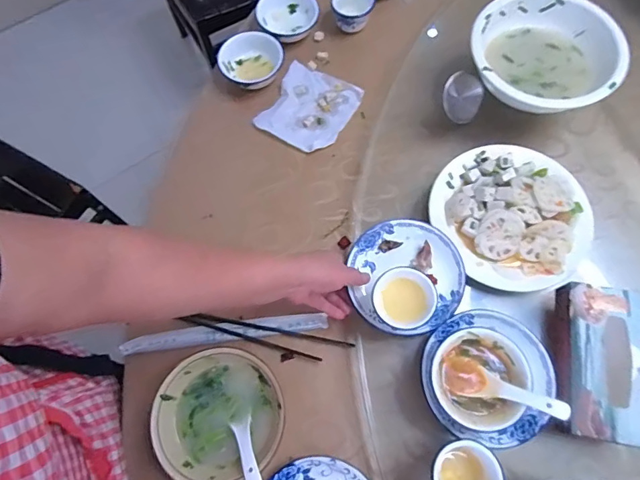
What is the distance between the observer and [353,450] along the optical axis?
54.8cm

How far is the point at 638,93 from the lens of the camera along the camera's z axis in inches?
28.51

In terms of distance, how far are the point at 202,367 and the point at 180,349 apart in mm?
60

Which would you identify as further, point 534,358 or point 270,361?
point 270,361

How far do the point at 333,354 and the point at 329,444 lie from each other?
0.114m

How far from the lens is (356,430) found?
55.9 cm

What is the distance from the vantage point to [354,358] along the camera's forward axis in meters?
0.583

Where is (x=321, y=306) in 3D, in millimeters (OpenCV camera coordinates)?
(2, 88, 556)

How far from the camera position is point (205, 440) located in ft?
1.710

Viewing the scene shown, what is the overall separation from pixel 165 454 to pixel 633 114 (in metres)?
0.885

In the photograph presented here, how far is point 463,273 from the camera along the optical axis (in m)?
0.548

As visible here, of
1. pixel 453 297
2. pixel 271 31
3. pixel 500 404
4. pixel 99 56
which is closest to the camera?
pixel 500 404

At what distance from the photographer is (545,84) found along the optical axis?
2.129 feet

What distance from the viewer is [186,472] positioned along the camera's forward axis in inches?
19.57

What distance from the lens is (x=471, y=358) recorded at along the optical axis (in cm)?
50.9

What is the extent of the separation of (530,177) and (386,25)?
427mm

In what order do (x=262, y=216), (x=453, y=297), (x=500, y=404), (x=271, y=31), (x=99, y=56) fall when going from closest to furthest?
1. (x=500, y=404)
2. (x=453, y=297)
3. (x=262, y=216)
4. (x=271, y=31)
5. (x=99, y=56)

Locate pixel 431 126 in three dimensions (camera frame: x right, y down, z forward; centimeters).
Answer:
(18.7, -19.1, 70.2)

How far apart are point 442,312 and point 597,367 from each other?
18.4 centimetres

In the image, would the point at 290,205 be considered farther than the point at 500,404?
Yes

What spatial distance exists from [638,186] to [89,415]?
820 mm

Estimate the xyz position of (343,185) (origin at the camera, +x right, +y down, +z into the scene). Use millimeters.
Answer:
(39, -89, 679)

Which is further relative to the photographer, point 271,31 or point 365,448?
point 271,31
